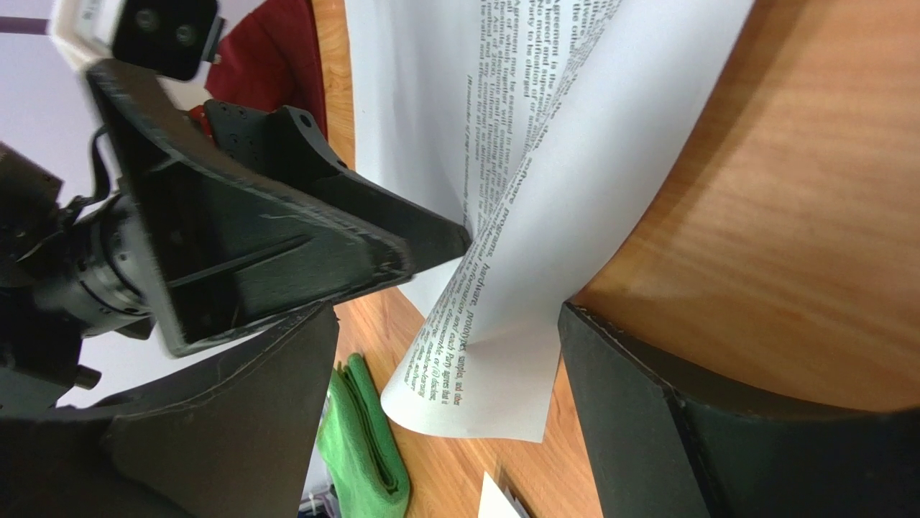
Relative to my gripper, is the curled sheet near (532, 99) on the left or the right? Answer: right
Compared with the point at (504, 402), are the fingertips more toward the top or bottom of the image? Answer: top
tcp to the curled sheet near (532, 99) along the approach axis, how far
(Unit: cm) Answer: 5.4 centimetres
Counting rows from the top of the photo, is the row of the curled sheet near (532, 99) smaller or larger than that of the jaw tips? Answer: smaller
